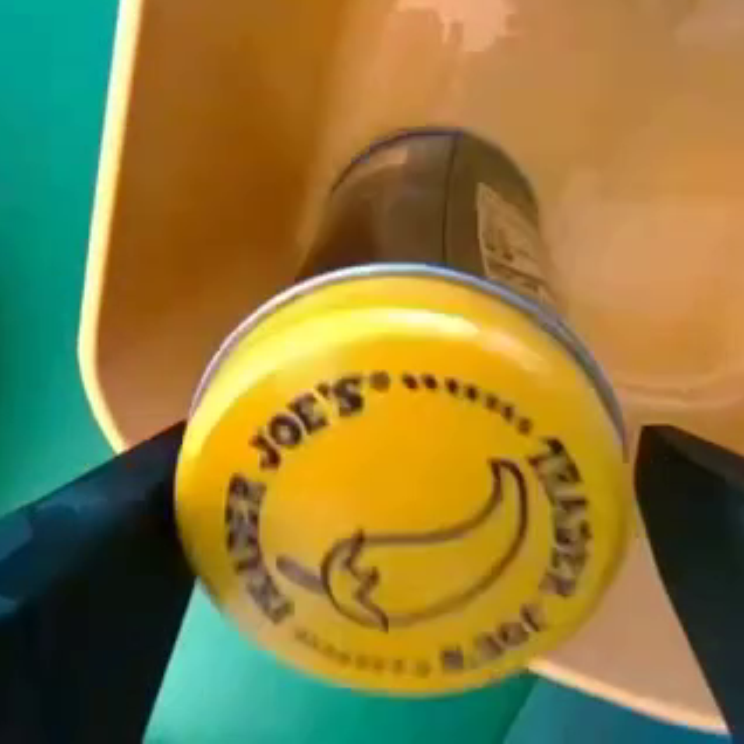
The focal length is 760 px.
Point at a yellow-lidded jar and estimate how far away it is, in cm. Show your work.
Pixel: (405, 497)
Edges: (176, 477), (623, 477)
Size in pixels = 623 - 176 = 447 px
Actual size ~ 4.6 cm
Distance = focal length * actual size / size in pixels = 760 * 4.6 / 447 = 7.8 cm
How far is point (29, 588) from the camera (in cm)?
6.3
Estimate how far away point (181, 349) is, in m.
0.132
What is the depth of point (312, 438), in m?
0.075
